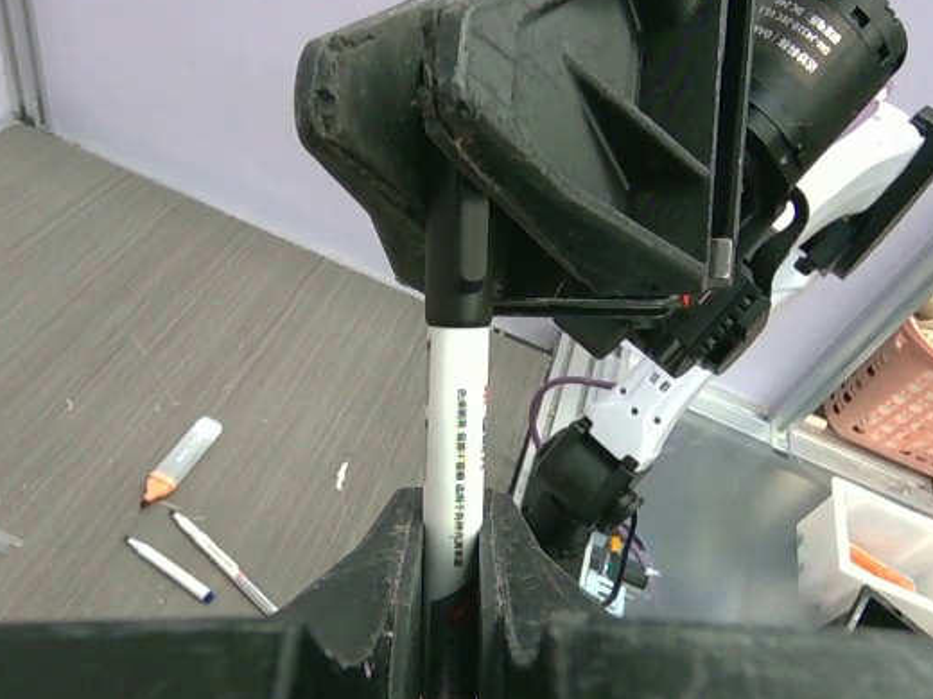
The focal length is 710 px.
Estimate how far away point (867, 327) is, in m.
0.76
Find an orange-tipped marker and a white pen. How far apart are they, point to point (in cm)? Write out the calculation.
Orange-tipped marker: at (205, 432), depth: about 62.7 cm
White pen: at (205, 543), depth: about 56.9 cm
Offset in the image plane: about 9.2 cm
Depth offset = 62.7 - 56.9 = 5.8 cm
Distance = sqrt(offset in the image plane^2 + depth offset^2) = sqrt(9.2^2 + 5.8^2) = 10.9 cm
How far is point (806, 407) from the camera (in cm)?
85.2
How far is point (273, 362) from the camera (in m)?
0.72
